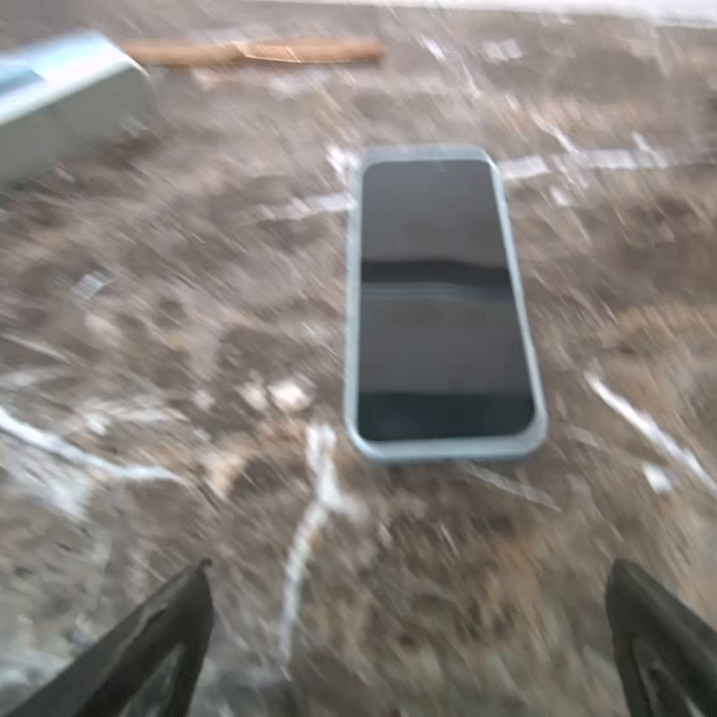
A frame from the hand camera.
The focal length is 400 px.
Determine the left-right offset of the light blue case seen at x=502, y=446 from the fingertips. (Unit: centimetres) 3.7 right
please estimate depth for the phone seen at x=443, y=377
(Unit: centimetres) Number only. 16.5
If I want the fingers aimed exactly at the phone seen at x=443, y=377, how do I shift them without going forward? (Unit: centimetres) 1.6 right, 0.6 up
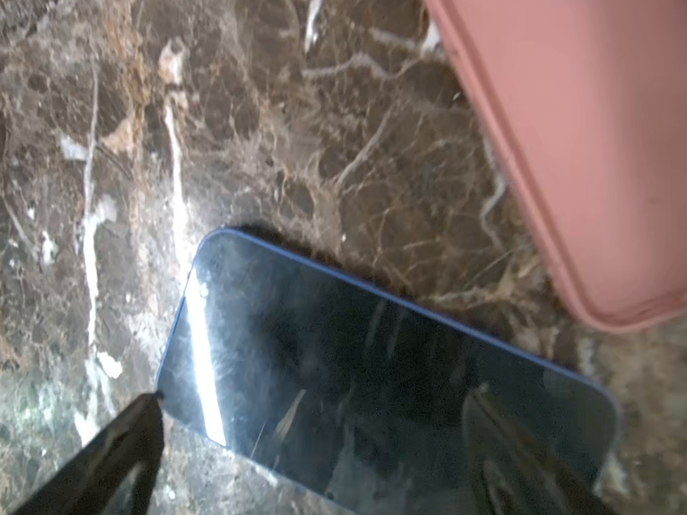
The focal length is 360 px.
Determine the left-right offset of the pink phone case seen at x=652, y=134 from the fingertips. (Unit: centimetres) 11.0 right
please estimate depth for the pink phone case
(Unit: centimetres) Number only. 11.4
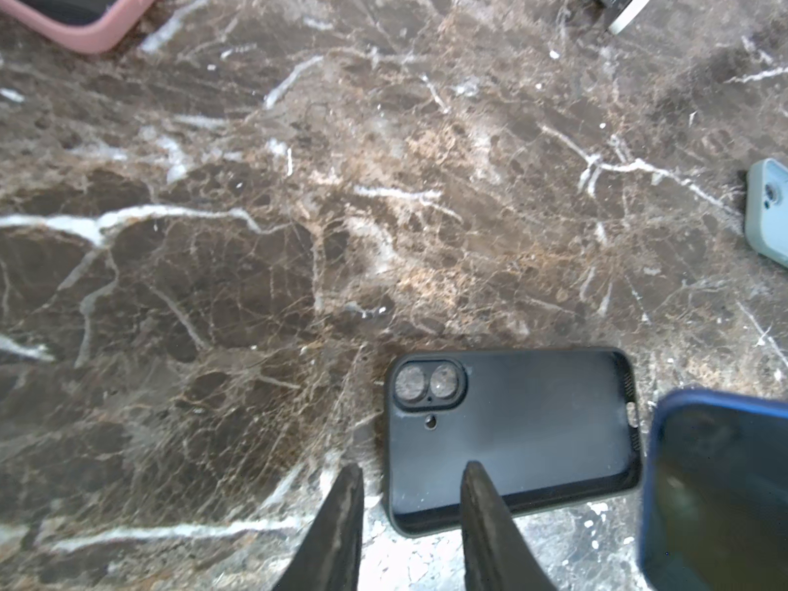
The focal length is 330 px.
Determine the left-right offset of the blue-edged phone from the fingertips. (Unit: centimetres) 9.3 right
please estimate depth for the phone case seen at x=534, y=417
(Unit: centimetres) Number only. 17.8
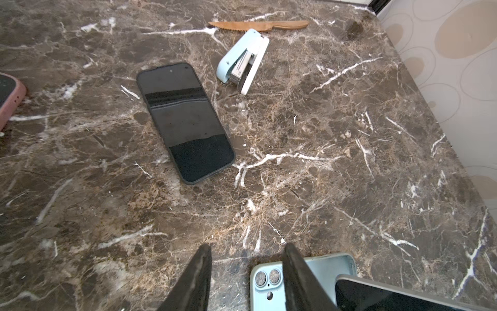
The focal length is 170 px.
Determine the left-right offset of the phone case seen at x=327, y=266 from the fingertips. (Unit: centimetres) 10.9 right
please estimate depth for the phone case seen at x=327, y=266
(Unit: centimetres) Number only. 23.0
